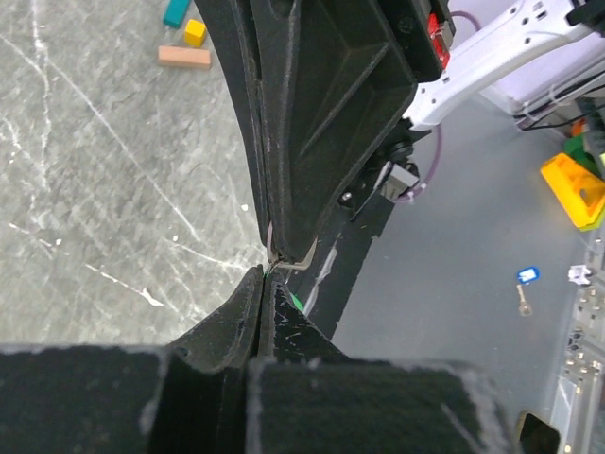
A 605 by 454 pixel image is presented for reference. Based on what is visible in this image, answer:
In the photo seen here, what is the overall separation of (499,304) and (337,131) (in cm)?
63.8

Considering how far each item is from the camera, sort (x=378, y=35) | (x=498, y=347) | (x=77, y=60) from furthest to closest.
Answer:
1. (x=498, y=347)
2. (x=77, y=60)
3. (x=378, y=35)

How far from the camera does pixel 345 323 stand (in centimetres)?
58.4

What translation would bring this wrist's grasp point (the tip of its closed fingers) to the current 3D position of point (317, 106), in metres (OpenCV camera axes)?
(0.018, -0.059, -0.012)

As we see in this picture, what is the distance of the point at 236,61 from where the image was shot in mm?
131

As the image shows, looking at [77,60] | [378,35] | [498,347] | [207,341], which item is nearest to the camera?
[207,341]

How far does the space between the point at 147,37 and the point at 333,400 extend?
0.689 m

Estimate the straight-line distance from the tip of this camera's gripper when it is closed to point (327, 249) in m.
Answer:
0.457

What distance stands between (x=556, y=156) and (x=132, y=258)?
29.56 inches

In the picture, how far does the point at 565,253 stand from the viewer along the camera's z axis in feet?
2.467

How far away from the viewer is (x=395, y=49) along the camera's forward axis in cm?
14.0

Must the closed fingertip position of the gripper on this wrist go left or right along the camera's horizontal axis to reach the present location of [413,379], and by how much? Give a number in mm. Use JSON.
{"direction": "right", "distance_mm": 22}

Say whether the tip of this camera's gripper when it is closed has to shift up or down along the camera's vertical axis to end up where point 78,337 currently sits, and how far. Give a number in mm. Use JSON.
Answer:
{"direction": "down", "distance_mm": 115}

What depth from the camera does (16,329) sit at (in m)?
0.459

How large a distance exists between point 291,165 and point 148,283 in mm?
441

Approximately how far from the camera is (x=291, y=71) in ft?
0.390

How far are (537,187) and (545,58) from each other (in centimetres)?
22.5

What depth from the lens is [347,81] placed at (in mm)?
139

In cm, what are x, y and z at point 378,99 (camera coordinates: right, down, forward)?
(2.8, -4.7, 15.4)

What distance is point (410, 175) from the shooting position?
673 mm

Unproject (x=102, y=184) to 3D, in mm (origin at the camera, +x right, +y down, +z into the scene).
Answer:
(-266, -56, 530)

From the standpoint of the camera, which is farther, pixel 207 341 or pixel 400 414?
pixel 207 341

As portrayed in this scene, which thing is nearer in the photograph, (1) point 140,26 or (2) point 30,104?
(2) point 30,104

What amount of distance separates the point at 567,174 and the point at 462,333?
37.6 cm

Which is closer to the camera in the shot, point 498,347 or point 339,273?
point 339,273

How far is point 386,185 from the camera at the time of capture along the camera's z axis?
2.170ft

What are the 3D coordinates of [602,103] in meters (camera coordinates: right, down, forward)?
(0.504, -0.207, 0.703)
